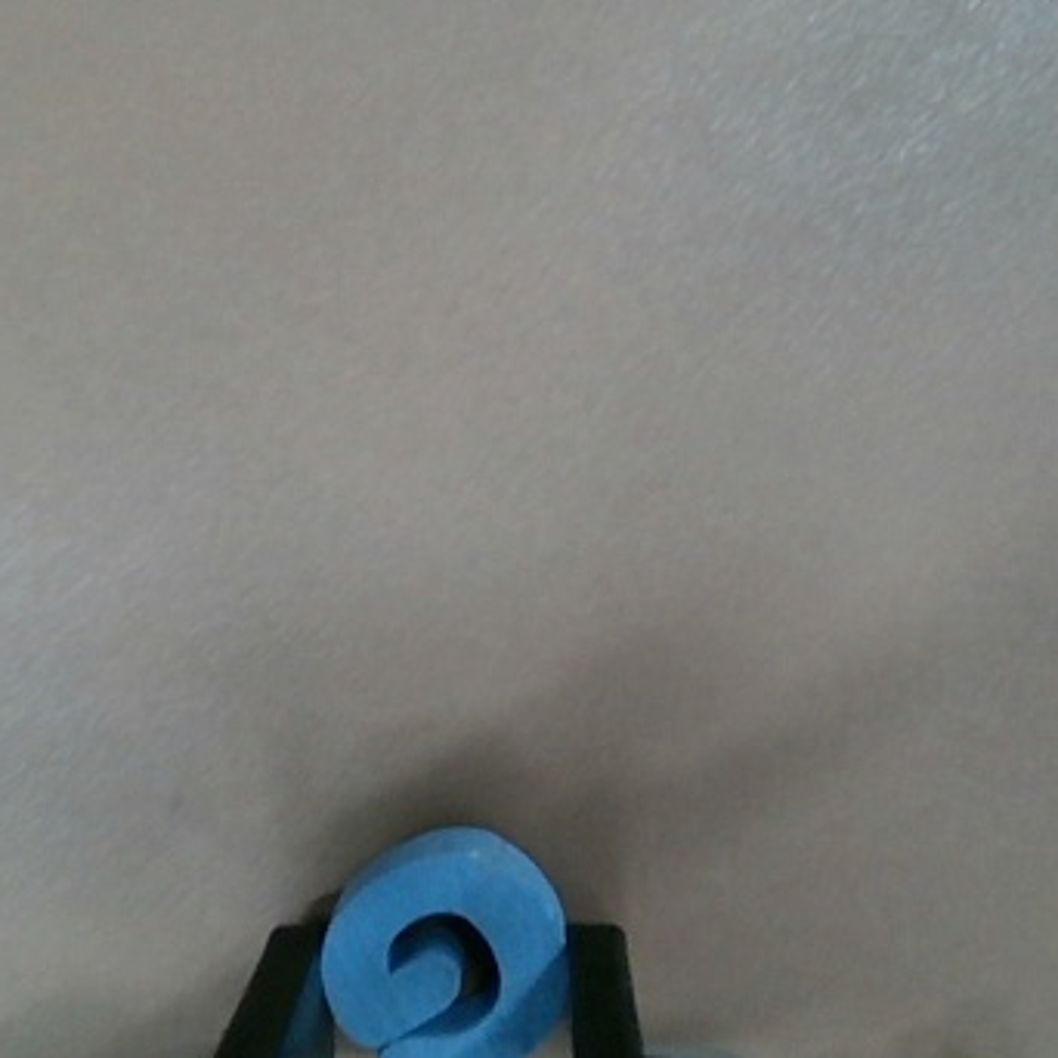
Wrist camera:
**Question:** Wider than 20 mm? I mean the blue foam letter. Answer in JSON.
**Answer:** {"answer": true}

